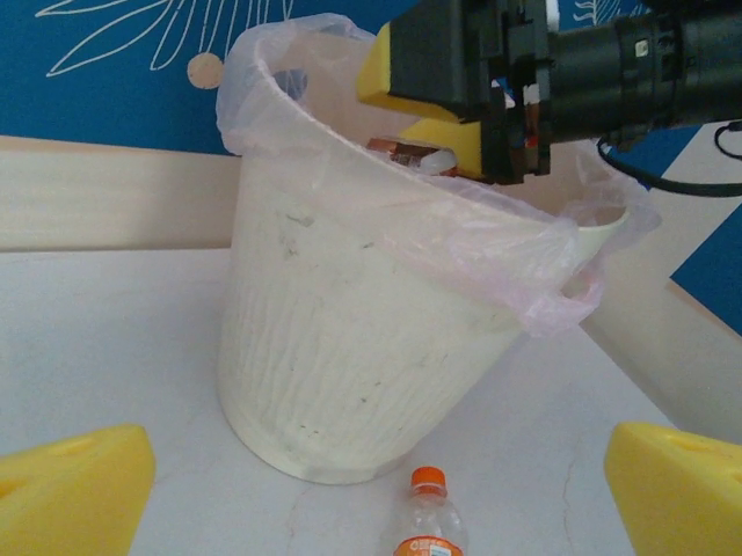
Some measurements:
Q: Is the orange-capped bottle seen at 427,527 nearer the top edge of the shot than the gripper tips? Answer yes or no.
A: no
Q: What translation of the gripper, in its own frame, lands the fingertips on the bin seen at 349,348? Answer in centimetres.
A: 1.6 centimeters to the left / 8.4 centimeters down / 15.8 centimeters forward
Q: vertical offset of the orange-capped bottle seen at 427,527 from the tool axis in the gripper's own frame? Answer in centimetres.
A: 24.5 centimeters down
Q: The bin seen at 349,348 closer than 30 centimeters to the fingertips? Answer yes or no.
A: yes
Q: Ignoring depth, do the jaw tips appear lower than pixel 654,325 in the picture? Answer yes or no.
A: yes
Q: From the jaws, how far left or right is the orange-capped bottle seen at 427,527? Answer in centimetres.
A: 3.9 centimeters to the right
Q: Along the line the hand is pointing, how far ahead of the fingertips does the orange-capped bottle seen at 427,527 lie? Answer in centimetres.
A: about 15.6 centimeters
